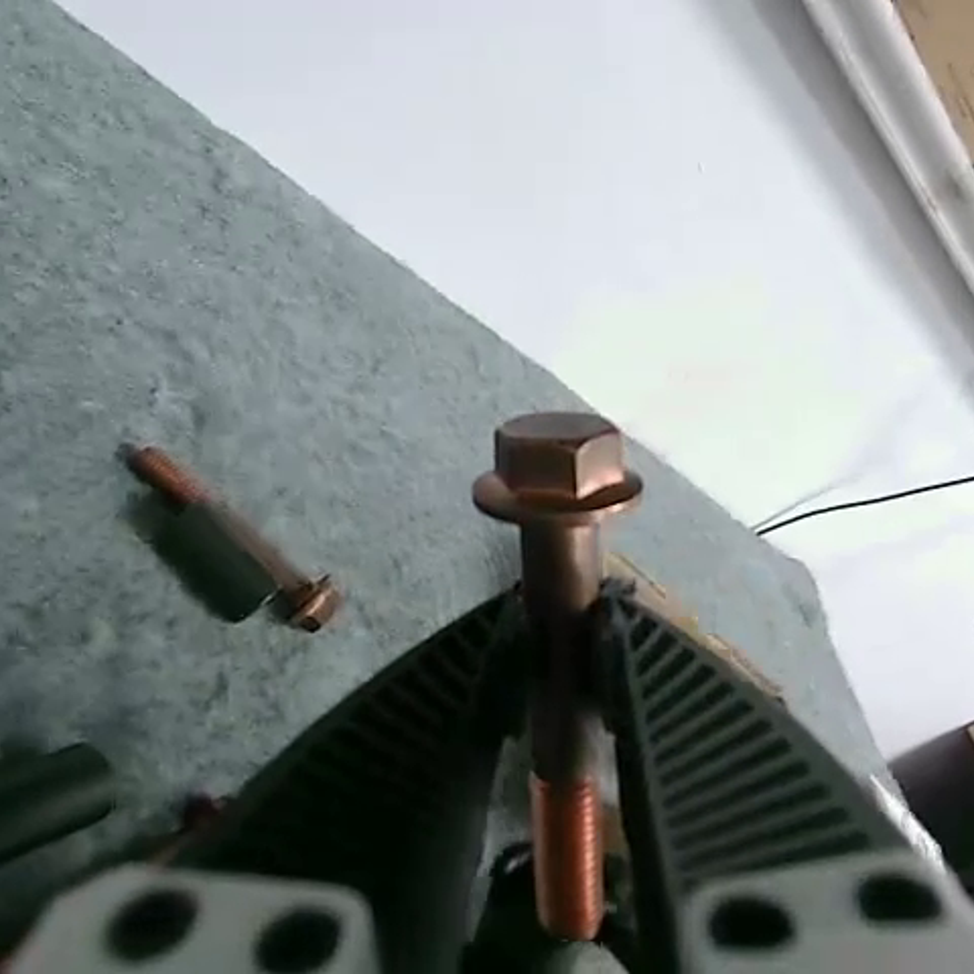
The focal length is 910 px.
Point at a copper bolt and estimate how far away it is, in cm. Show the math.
Pixel: (313, 599)
Edges: (149, 447), (330, 620)
Apparent span = √((330 - 149)² + (620 - 447)²) = 250 px
Actual span ≈ 7.4 cm
Depth = focal length · actual span / apparent span = 910 · 7.4 / 250 = 26.9 cm
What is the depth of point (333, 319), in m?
0.42
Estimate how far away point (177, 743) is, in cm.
22.7
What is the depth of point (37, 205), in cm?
30.1
